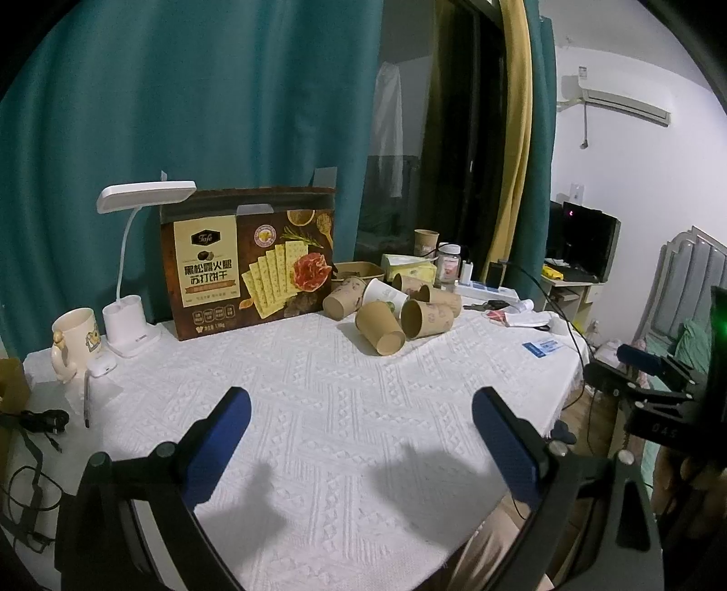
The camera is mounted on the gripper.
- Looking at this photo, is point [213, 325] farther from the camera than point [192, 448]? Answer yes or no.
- Yes.
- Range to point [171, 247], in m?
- Approximately 0.370 m.
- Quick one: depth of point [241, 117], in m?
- Approximately 0.425 m.
